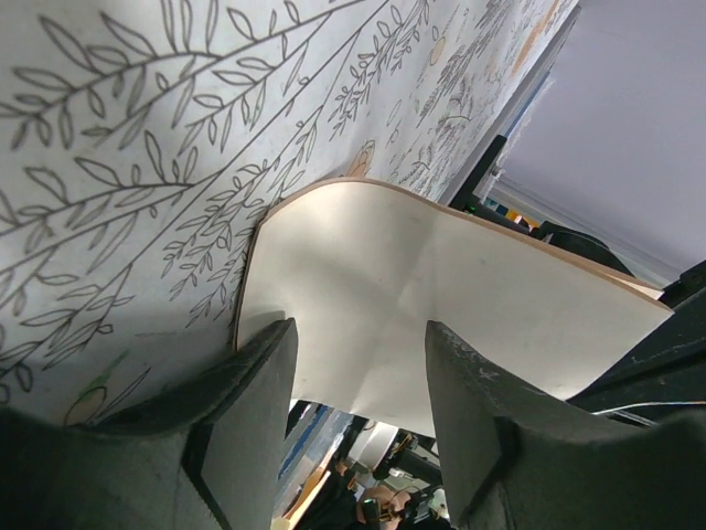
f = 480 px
the spot at pixel column 559, row 117 z distance from camera: 25.2 inches.
line length the spot at pixel column 393, row 359 to the spot at pixel column 25, row 24: 5.6 inches.
farther from camera (the spot at pixel column 91, row 297 vs the spot at pixel column 393, row 359): The spot at pixel column 393, row 359.
farther from lens, the spot at pixel column 500, row 467 or the spot at pixel column 265, row 200: The spot at pixel column 265, row 200.
